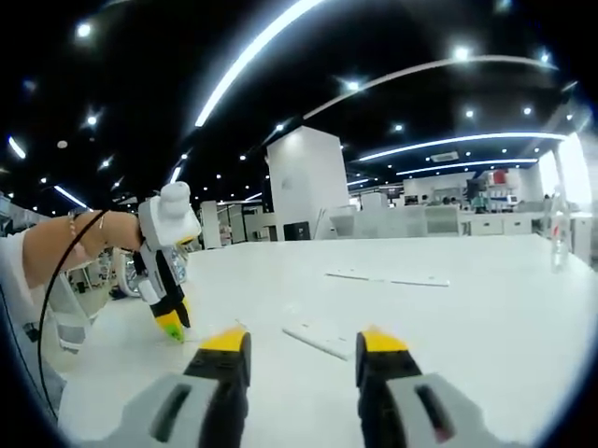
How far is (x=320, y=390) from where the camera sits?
130 millimetres

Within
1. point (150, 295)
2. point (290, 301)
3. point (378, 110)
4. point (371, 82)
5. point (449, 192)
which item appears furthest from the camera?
point (449, 192)

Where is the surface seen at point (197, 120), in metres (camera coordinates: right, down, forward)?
(-1.409, -1.614, 2.046)

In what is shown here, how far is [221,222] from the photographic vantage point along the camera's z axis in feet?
16.538

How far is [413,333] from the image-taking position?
0.183 metres

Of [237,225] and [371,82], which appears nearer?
[371,82]

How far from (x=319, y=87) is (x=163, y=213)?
290.0 cm

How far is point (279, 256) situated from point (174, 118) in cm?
296.1

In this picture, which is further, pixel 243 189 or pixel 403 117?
pixel 243 189

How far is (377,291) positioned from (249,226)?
15.499 feet

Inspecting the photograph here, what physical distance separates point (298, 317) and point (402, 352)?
0.726ft

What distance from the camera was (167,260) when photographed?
220 millimetres

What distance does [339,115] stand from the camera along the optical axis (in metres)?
2.920

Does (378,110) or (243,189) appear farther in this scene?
(243,189)

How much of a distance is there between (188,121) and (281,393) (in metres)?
3.483

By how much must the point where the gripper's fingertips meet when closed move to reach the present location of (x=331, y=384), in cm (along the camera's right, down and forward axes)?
(1.5, 7.2, 0.9)

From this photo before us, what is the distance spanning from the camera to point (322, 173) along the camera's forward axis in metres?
3.042

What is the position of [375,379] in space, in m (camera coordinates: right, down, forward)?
(0.031, 0.058, 0.062)

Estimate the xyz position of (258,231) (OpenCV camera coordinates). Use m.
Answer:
(-1.051, -0.175, 4.753)

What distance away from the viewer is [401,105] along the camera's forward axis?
247.2 cm

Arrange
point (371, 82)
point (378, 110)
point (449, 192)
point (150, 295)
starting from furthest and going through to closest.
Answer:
point (449, 192), point (378, 110), point (371, 82), point (150, 295)

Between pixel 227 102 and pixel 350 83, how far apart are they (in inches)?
68.67

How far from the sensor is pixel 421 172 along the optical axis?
15.159ft

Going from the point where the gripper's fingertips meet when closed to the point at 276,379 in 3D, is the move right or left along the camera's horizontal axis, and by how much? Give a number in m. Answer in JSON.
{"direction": "left", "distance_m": 0.035}

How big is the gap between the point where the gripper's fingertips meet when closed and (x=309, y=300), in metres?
0.225

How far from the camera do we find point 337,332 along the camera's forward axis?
8.76 inches

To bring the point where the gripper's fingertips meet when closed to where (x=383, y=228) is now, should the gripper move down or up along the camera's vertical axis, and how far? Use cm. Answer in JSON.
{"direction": "up", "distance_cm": 12.0}
